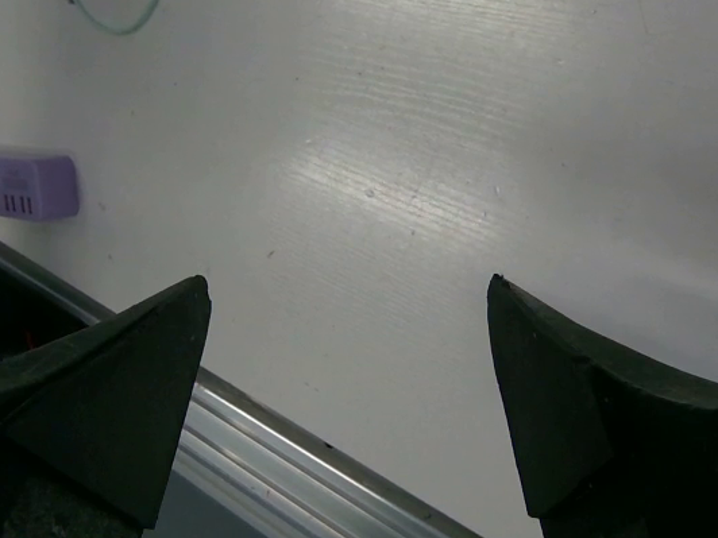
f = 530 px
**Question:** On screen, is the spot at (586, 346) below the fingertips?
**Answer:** Yes.

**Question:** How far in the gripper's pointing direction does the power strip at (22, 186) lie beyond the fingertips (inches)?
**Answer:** In the gripper's forward direction, the gap from the tips to the power strip at (22, 186) measures 7.8 inches.

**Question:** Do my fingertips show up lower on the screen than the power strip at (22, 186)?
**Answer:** Yes.

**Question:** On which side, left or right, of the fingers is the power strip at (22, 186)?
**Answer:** In this image, the power strip at (22, 186) sits on the gripper's left.

